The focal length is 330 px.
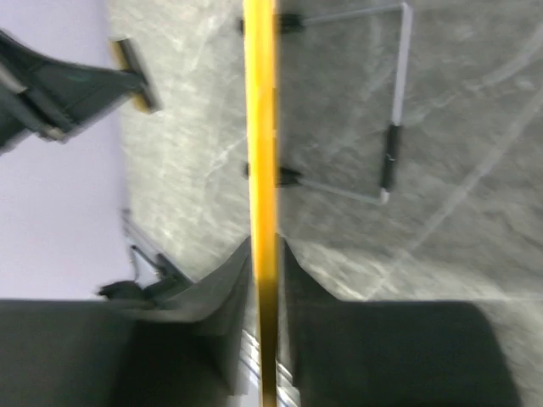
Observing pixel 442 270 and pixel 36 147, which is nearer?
pixel 442 270

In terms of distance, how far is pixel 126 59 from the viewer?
12.41 inches

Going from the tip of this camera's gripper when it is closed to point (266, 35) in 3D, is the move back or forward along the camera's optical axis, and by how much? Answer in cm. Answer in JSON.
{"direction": "back", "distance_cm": 7.5}

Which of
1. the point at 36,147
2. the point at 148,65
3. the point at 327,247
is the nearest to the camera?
the point at 327,247

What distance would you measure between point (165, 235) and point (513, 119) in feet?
2.00

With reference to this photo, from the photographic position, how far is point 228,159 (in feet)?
1.47

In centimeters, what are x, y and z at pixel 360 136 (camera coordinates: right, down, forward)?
(7.1, -5.7, 29.0)

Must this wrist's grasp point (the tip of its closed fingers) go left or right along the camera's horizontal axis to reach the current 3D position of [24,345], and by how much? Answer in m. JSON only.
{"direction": "left", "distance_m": 0.018}

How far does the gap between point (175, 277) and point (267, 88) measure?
0.63 meters

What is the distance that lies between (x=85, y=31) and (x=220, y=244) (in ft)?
1.67

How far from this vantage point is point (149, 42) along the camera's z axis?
1.759 ft

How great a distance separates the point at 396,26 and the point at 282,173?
0.587 ft

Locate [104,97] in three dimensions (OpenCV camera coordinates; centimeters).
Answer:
(-16.6, -10.0, 31.7)

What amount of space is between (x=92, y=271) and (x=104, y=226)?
12.8 centimetres

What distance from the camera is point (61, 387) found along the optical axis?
0.094ft

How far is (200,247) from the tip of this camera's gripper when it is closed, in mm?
445

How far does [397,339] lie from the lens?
0.101 feet

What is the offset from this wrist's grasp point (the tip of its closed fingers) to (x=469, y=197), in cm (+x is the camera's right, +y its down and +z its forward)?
(14.2, -2.2, 8.6)

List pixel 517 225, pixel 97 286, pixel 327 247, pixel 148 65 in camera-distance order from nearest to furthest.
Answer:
pixel 517 225, pixel 327 247, pixel 148 65, pixel 97 286

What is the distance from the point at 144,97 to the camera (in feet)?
1.10

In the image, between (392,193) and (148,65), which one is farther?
(148,65)

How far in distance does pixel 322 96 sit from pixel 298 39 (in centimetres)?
6.0

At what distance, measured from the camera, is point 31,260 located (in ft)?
2.42

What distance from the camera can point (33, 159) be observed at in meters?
0.67

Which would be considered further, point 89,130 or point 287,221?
point 89,130

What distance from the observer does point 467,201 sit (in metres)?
0.24

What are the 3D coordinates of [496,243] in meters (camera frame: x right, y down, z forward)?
(0.152, 0.029, 0.229)
